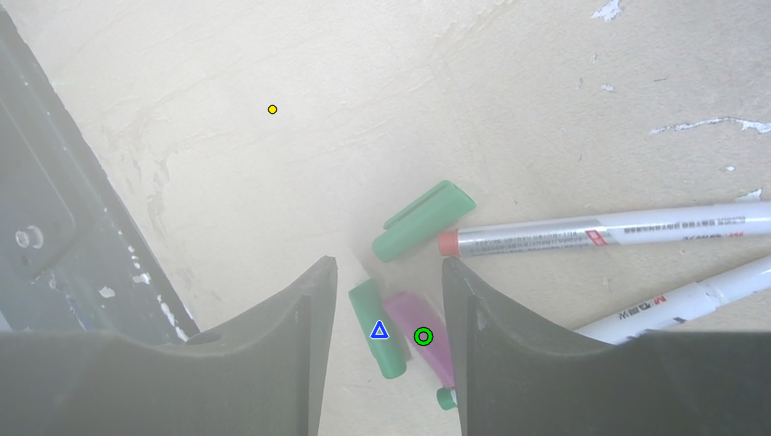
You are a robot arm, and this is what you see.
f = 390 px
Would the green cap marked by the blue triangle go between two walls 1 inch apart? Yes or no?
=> yes
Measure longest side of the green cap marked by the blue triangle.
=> about 1.6 inches
